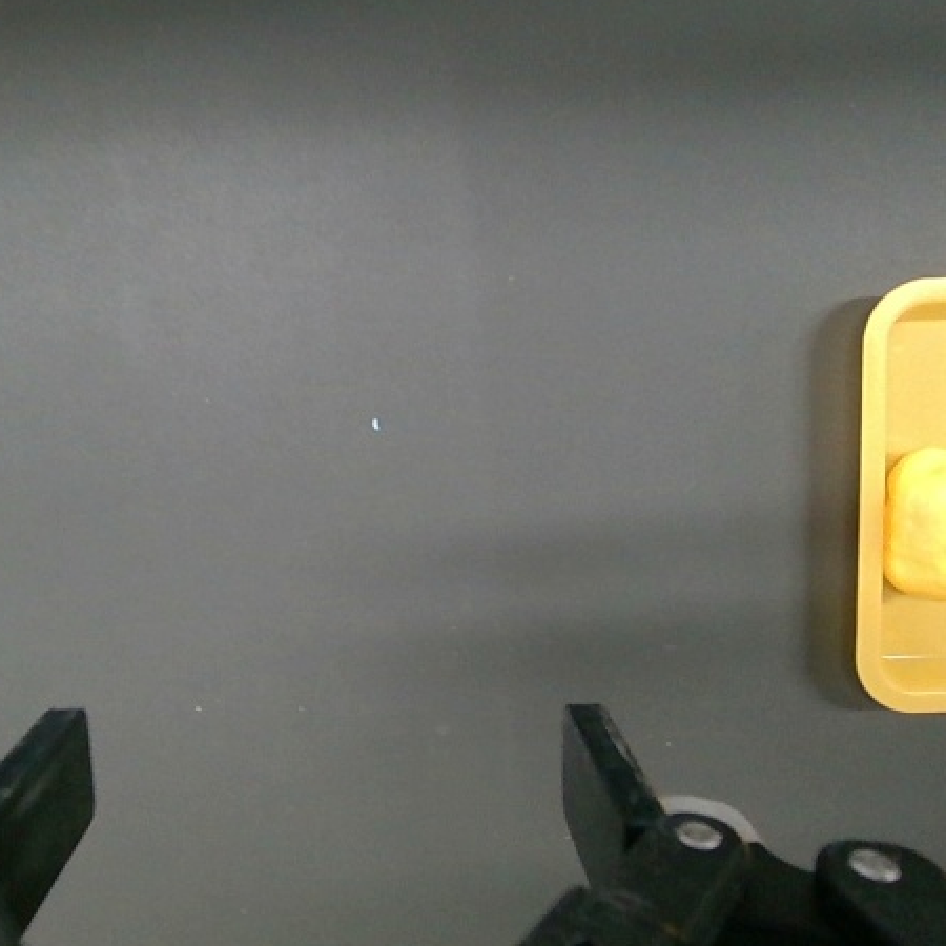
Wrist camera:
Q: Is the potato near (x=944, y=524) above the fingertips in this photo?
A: Yes.
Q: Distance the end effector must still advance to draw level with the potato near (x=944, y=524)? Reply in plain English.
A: Moving straight along its axis, the tool tip reaches the level of the potato near (x=944, y=524) after 300 mm.
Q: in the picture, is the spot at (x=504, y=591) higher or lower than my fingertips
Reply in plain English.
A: In the picture, the spot at (x=504, y=591) appears higher than the fingertips.
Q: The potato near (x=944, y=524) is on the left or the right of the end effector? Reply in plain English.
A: Relative to my fingers, the potato near (x=944, y=524) is on my right.
